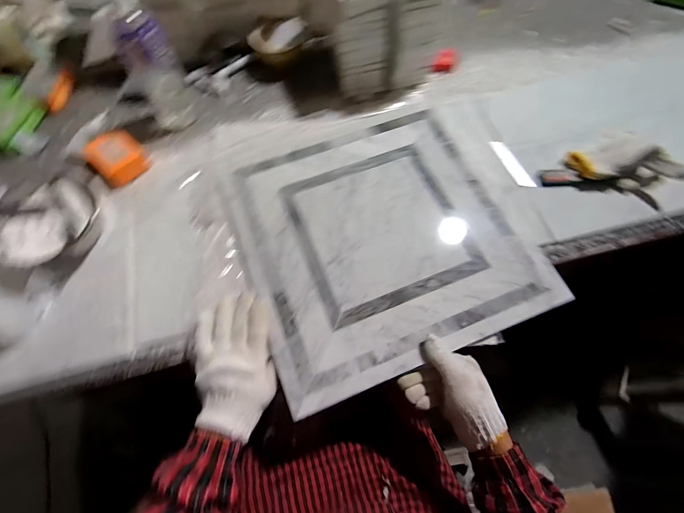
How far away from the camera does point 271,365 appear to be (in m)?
0.418

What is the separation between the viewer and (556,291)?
437mm

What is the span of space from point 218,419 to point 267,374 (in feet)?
0.237

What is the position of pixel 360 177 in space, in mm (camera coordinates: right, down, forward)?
(29, -126, 517)

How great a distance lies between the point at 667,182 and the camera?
0.487 m

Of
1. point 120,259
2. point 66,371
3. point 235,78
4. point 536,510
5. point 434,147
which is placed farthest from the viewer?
point 235,78

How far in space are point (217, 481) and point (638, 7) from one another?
1.197 metres

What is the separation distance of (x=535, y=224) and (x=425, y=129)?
0.235m

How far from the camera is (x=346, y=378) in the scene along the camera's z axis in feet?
1.321

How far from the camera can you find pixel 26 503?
3.700 feet

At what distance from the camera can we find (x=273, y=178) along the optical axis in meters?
0.515

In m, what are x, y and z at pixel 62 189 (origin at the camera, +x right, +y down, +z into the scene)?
(-0.409, -0.098, 0.475)

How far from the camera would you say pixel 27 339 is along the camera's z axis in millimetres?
434

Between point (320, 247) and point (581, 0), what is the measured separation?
3.059ft

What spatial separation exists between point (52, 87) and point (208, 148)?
33.0 cm

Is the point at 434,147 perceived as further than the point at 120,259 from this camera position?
Yes

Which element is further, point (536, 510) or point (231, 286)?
point (231, 286)

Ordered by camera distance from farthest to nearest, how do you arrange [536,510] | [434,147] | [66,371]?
[434,147] → [66,371] → [536,510]

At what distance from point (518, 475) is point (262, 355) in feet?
1.030

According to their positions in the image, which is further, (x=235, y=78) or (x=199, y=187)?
(x=235, y=78)

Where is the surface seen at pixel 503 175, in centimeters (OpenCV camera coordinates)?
(25.9, -13.0, 52.3)

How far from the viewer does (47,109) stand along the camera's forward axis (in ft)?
1.903

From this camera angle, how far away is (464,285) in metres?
0.450
